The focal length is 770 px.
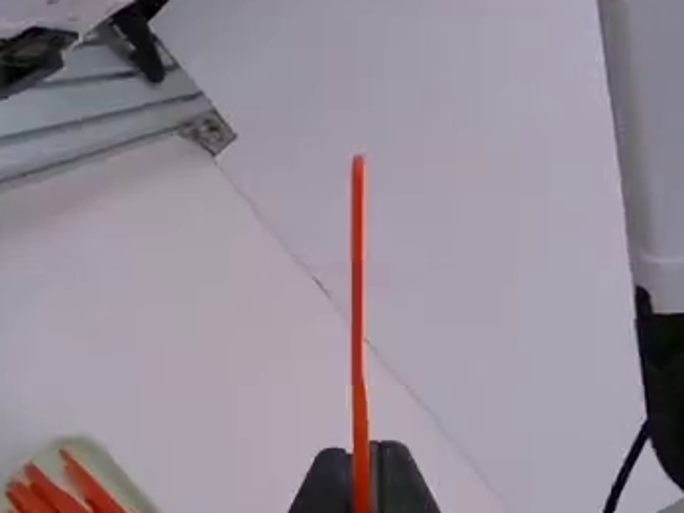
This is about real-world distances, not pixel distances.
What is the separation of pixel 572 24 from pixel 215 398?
0.48 m

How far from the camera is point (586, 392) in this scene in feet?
2.73

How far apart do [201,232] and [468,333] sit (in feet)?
1.01

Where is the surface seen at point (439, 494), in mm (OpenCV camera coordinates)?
(98, 238, 789)

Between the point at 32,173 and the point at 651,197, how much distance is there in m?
0.47

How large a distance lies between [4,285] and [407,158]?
0.43 m

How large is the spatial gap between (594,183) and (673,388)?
55.9 cm

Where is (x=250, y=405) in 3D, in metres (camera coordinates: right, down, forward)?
(-0.074, 0.120, 0.637)

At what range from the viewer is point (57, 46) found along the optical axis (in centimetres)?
34.9

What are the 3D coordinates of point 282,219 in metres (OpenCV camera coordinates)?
(-0.065, -0.042, 0.852)

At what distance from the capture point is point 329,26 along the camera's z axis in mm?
781

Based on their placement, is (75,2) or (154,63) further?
(154,63)

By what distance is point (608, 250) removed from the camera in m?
0.78

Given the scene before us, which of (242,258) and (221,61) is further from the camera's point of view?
(221,61)

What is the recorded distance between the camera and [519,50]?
743 mm

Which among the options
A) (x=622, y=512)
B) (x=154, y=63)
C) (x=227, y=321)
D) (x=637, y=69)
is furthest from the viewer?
(x=622, y=512)

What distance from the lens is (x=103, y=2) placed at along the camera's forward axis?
0.32 m

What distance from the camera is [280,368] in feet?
2.31

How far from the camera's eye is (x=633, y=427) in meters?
0.83

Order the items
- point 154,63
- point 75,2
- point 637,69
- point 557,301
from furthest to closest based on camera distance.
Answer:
1. point 557,301
2. point 154,63
3. point 75,2
4. point 637,69

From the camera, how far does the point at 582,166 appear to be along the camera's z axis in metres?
0.76

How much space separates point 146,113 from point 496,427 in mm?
503

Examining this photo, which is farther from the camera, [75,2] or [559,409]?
[559,409]
